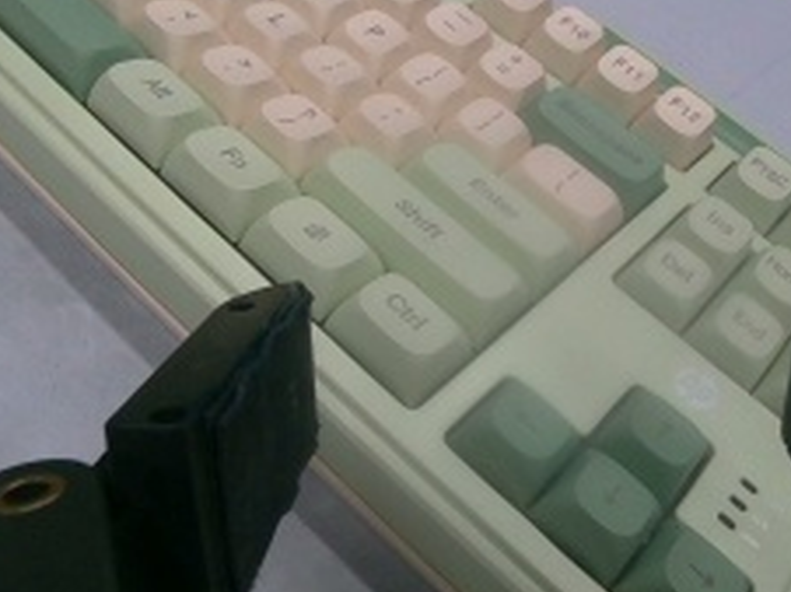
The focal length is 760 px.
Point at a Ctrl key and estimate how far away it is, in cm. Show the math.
Position in the image: (393, 327)
Edge pixels: (358, 294), (445, 380)
Apparent size = √((445 - 358)² + (380 - 294)²) = 122 px
Physical size ≈ 2.2 cm
Distance = focal length · physical size / apparent size = 760 · 2.2 / 122 = 13.7 cm
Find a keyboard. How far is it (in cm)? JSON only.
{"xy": [309, 99], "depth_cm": 17.0}
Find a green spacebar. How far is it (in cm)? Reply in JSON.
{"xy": [57, 22], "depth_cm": 15.6}
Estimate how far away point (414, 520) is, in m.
0.13
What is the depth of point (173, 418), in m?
0.07
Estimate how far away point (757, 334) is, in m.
0.16
